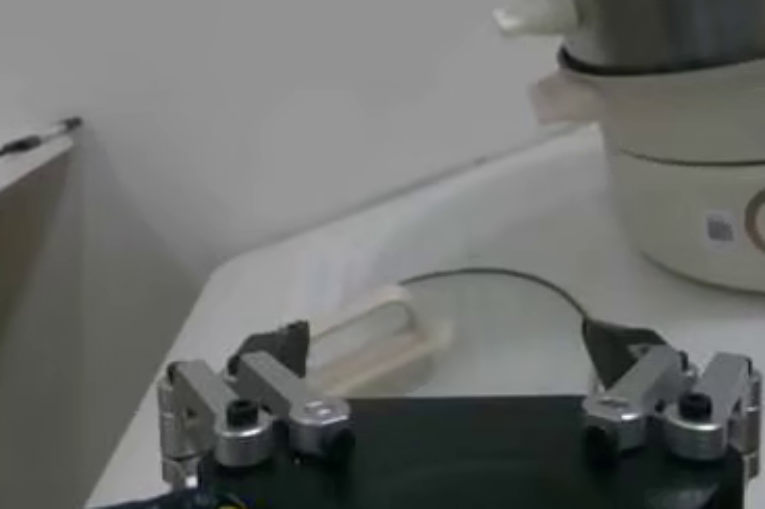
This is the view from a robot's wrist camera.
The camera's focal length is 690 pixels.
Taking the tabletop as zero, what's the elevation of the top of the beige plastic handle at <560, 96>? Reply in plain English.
Its top is 13.8 cm up.
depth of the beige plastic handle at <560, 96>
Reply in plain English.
That's 43.9 cm.
